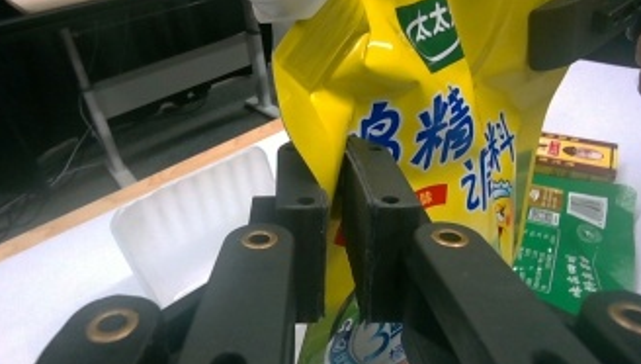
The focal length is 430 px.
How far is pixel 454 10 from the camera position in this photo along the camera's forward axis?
0.395 feet

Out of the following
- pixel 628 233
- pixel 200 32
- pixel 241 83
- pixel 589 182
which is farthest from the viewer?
pixel 241 83

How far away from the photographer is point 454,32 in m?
0.12

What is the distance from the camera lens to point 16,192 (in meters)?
1.61

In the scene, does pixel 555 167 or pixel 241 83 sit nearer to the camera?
pixel 555 167

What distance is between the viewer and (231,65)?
1967 millimetres

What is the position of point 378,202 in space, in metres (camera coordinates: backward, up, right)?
(-0.084, -0.004, 0.011)

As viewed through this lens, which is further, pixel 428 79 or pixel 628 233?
pixel 628 233

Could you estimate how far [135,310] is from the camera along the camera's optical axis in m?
0.06

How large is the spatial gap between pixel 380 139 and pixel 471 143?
0.122ft

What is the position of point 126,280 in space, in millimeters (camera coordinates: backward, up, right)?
(-345, -82, -162)

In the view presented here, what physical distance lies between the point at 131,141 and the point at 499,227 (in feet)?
6.75

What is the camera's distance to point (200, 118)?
214.7 centimetres

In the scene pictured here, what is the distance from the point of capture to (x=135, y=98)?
172.3 cm

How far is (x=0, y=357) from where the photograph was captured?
292 mm

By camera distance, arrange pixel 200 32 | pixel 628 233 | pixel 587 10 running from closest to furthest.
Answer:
pixel 587 10 → pixel 628 233 → pixel 200 32

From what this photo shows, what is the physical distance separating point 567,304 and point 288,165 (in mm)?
267

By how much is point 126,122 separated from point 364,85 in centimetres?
212.5

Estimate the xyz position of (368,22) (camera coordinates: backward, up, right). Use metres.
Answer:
(-0.100, 0.037, 0.011)

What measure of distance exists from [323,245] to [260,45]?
6.570ft

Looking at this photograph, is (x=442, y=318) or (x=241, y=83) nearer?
(x=442, y=318)

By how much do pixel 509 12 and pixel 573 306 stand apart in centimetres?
23.9

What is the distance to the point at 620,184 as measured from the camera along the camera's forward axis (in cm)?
37.3
